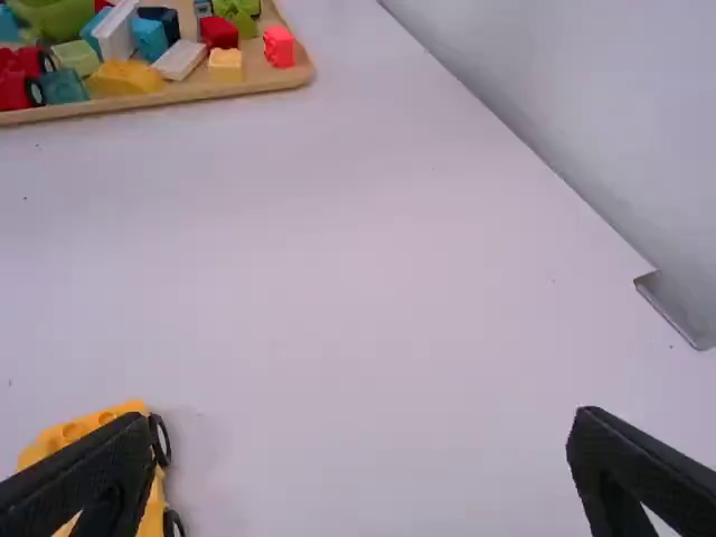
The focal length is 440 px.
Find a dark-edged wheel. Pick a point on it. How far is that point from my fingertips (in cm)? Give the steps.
Where the fingertips would meet: at (362, 434), depth ≈ 9.5 cm
Dark-edged wheel: at (160, 436), depth ≈ 21.9 cm
Forward = object depth - fingertip depth = 21.9 - 9.5 = 12.4 cm
Right of the fingertips ≈ -10.0 cm
Down from the fingertips ≈ 4.7 cm
Distance = sqrt(forward^2 + right^2 + down^2) = sqrt(12.4^2 + (-10.0)^2 + 4.7^2) = 16.6 cm
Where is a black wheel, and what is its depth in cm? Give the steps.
Location: (34, 90)
Opposite edges: (31, 78), (38, 106)
Apparent size = sqrt((38 - 31)^2 + (106 - 78)^2) = 29 px
Physical size ≈ 2.5 cm
Depth = focal length * physical size / apparent size = 440 * 2.5 / 29 = 37.9 cm
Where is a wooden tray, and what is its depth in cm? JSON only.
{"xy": [262, 77], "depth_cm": 46.7}
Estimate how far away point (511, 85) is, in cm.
46.6
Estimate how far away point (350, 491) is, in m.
0.225
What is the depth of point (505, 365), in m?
0.278
